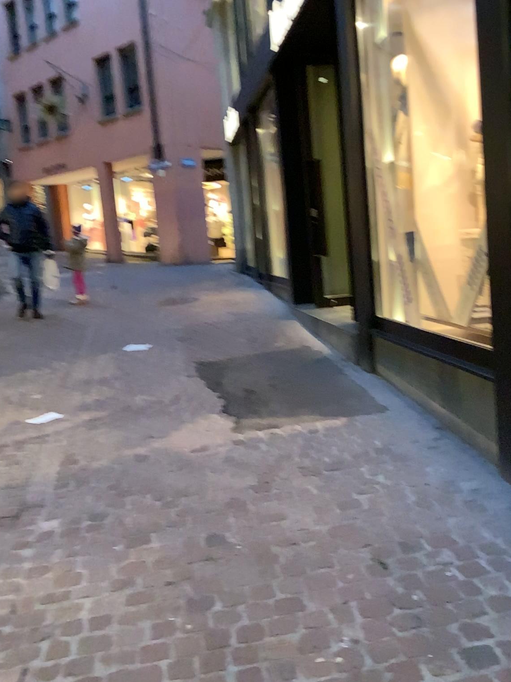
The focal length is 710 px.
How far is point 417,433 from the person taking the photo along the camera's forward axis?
3868mm

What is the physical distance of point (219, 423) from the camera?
171 inches

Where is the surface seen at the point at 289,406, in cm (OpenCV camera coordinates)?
(22, 41, 446)

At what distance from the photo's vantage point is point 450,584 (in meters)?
2.33

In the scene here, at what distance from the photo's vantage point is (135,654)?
7.05 feet

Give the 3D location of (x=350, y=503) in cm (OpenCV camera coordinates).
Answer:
(40, 69, 303)

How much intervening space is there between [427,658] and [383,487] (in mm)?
1226

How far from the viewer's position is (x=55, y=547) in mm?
2928

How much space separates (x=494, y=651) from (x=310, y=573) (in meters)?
0.71

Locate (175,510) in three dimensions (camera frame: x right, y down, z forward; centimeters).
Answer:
(-35, 74, 316)

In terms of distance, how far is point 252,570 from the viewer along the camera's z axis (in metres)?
2.57

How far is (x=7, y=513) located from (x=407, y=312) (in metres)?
2.64

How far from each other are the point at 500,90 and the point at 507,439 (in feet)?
4.56

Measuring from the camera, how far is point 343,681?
193 centimetres

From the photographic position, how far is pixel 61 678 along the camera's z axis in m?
2.08

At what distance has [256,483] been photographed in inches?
132
